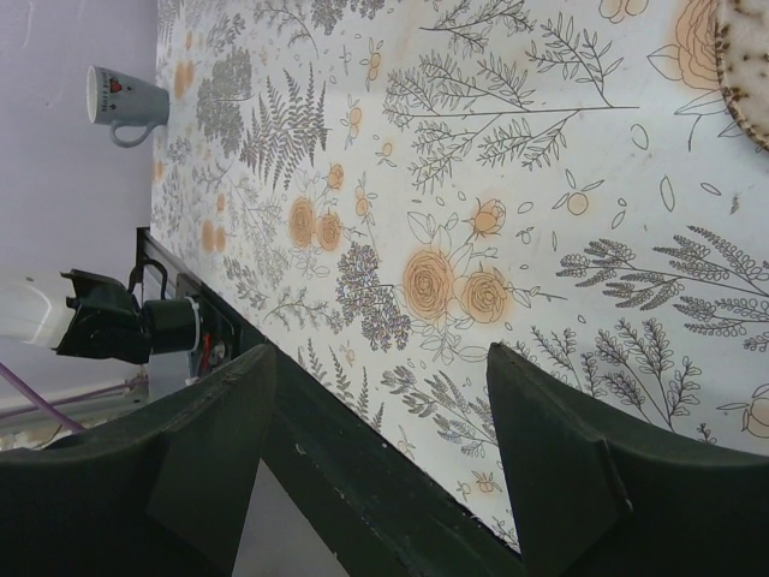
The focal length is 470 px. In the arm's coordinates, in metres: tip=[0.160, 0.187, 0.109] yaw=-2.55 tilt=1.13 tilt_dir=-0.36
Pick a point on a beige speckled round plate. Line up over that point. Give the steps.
Beige speckled round plate: at (749, 78)
Spot straight below the gripper: (552, 331)
Offset right in the picture: about 0.073 m
Offset up in the picture: about 0.085 m
Picture right, in the arm's axes = (cos(yaw), sin(yaw)) = (cos(-2.55), sin(-2.55)) = (-0.830, -0.558)
Picture up, in the arm's axes = (-sin(yaw), cos(yaw)) = (0.558, -0.830)
Move = offset right * picture right + offset up * picture up = 0.073 * (-0.830, -0.558) + 0.085 * (0.558, -0.830) = (-0.013, -0.111) m
Target = tip + move = (0.160, 0.187) + (-0.013, -0.111) = (0.147, 0.076) m
Distance to move = sqrt((-0.013)^2 + (-0.111)^2) = 0.112 m
Lined up before moving (within 0.02 m)? 0.112 >= 0.02, so no
